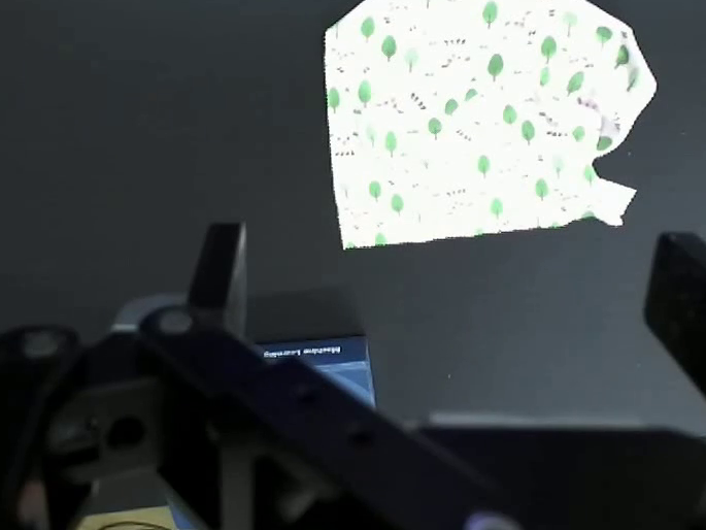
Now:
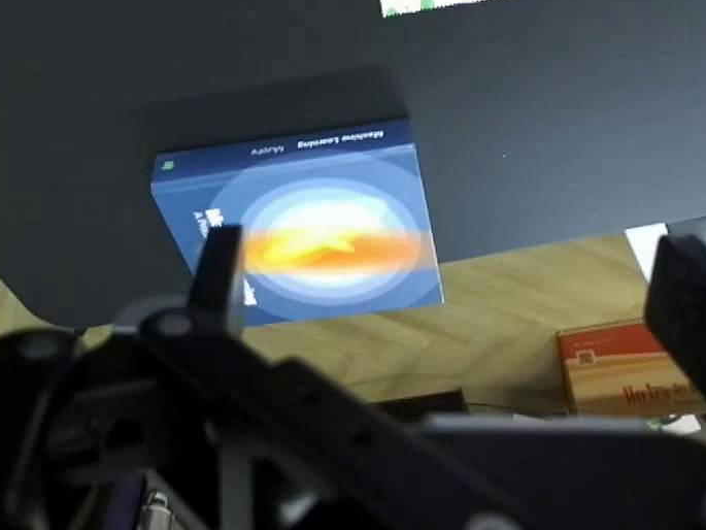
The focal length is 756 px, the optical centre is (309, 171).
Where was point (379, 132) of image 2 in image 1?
[337, 348]
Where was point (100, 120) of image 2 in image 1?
[89, 319]
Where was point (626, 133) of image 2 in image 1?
[556, 364]
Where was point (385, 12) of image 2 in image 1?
[345, 245]
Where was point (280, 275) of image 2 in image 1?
hidden
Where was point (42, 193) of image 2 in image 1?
hidden
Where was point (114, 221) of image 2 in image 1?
hidden
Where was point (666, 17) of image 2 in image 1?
[582, 266]
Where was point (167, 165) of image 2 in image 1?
hidden
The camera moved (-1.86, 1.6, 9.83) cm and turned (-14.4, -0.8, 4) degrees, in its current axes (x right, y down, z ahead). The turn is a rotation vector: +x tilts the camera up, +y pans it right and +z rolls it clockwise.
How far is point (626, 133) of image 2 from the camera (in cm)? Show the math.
Match in image 1: (556, 364)
Lens distortion: small
With the camera's turn undone = (556, 364) rotated by (14.4, 0.8, -4) degrees = (567, 153)
Shift in x = 567 − 626 = -59 px
Pixels from centre = 567 − 309 = 258 px
Depth = (focal length × move right − pixels from centre × move ahead) ÷ shift = (756 × (-1.86) − 258 × 9.83) ÷ (-59) = (-1406.16 − 2536.14) ÷ (-59) = -3942.3 ÷ (-59) = 66.8 cm
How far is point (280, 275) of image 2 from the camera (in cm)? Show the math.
Match in image 1: hidden, so can't triangulate
Estimated depth ≈ 74.3 cm
